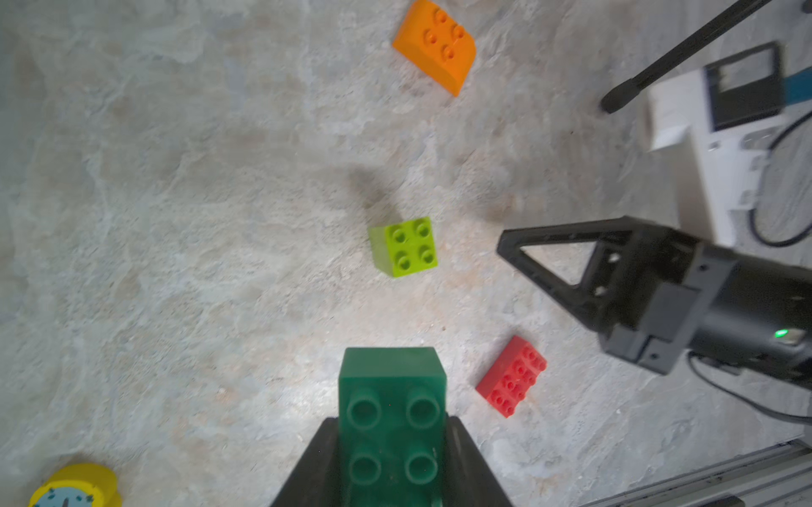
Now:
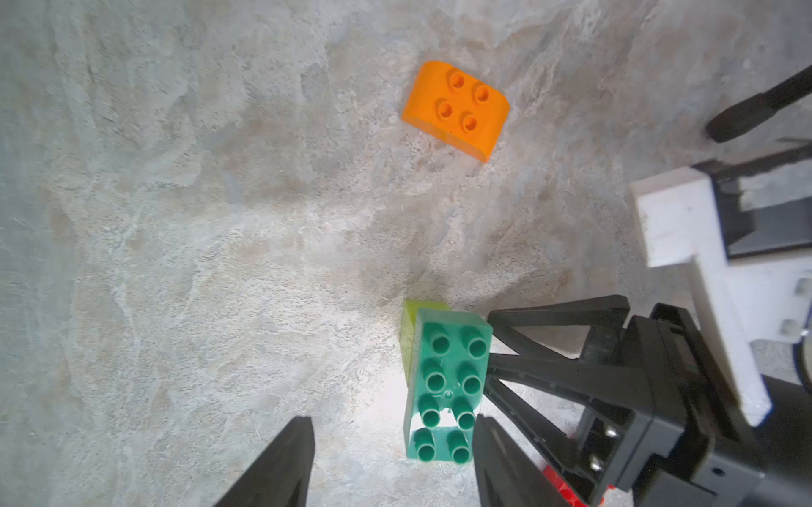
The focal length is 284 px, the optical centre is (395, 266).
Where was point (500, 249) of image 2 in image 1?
[464, 171]
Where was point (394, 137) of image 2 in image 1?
[385, 60]
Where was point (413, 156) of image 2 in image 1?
[400, 80]
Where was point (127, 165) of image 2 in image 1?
[121, 27]
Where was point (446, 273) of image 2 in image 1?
[422, 185]
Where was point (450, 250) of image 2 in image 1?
[426, 166]
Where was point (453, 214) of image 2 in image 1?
[429, 135]
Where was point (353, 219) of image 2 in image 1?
[346, 125]
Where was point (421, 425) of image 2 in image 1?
moved
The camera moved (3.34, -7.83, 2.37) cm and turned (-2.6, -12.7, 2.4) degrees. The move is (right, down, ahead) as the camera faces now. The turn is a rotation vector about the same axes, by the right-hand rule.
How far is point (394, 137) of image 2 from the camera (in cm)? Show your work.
Same point in image 1: (385, 60)
Lens distortion: small, but non-square pixels can throw off triangulation
Depth by eye ≈ 18.0 cm
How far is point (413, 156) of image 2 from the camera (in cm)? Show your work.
Same point in image 1: (400, 80)
Lens distortion: small, but non-square pixels can throw off triangulation
Depth by eye ≈ 18.2 cm
